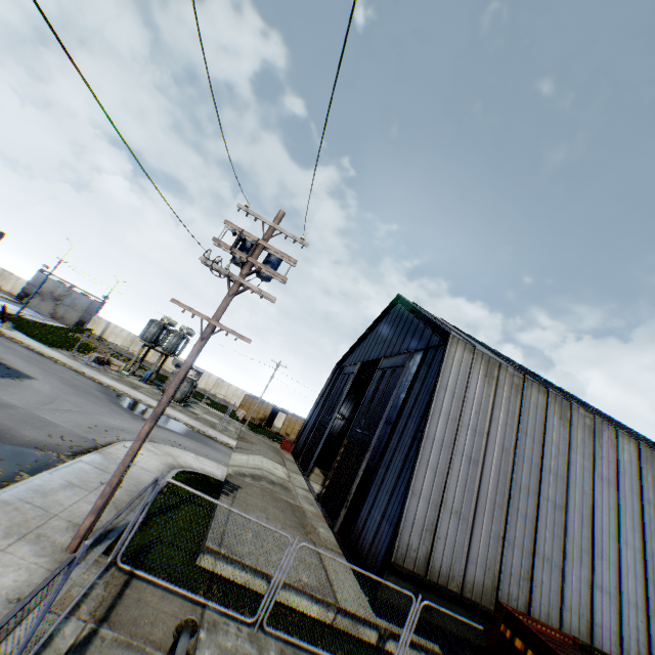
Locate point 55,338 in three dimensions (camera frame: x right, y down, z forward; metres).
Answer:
(-27.72, 1.10, 33.41)

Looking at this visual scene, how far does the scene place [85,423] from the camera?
16016 mm

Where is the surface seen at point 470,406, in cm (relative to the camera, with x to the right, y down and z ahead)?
(632, 351, 1450)

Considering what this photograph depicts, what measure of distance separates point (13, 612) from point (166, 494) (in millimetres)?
10445

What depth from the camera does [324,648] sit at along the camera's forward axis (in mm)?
8117

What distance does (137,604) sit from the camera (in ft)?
22.7

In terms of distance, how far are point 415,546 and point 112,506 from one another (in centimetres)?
1007

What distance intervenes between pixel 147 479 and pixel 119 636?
25.2 ft

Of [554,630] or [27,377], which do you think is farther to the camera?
[27,377]

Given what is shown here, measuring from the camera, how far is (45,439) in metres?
12.4

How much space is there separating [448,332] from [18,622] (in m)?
15.8

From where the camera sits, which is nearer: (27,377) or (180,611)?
(180,611)

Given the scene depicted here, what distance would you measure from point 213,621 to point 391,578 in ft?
20.5

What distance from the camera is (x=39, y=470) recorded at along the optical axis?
10.2 metres

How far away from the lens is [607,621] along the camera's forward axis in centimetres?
1283

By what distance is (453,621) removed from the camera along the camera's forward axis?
37.0 feet

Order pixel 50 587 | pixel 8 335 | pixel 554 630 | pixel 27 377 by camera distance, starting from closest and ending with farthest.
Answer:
pixel 50 587 → pixel 554 630 → pixel 27 377 → pixel 8 335

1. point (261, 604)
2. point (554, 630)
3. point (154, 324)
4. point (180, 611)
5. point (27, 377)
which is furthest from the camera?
point (154, 324)

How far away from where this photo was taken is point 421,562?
11.5 meters

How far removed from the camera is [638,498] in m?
15.5

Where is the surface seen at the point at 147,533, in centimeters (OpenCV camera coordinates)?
(-523, 601, 954)

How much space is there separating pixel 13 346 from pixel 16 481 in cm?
2002

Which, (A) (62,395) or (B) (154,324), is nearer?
(A) (62,395)
